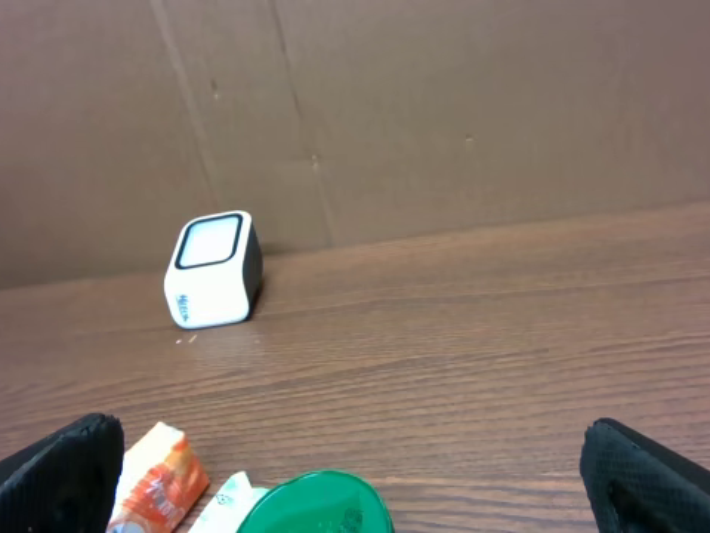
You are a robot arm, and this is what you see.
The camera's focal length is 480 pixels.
tip-to-orange packet seen at (163, 478) offset (mm; count right and up and forward as positive) = [-117, -167, +137]
